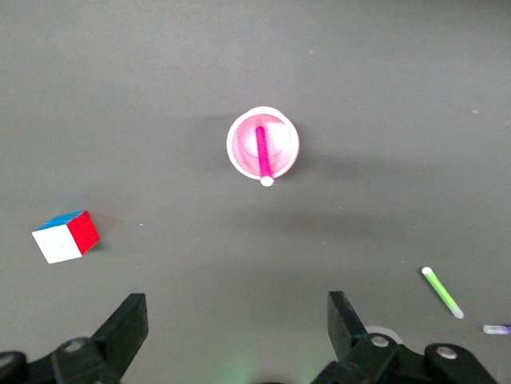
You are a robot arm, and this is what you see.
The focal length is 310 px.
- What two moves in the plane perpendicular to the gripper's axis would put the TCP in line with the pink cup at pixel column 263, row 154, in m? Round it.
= 0.02 to the right, 0.10 up
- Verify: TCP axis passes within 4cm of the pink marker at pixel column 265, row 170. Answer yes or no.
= No.
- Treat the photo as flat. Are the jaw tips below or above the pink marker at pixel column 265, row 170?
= Below.
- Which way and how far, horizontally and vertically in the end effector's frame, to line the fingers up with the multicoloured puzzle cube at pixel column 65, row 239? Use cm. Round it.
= 30 to the left, 4 down
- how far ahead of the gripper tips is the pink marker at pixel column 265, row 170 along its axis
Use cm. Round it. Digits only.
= 24
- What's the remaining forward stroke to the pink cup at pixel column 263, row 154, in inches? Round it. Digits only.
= 10
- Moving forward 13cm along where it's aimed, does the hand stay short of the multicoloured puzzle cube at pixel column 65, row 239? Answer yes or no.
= Yes.
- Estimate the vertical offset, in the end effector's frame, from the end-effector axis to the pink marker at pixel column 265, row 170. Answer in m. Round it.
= 0.07 up
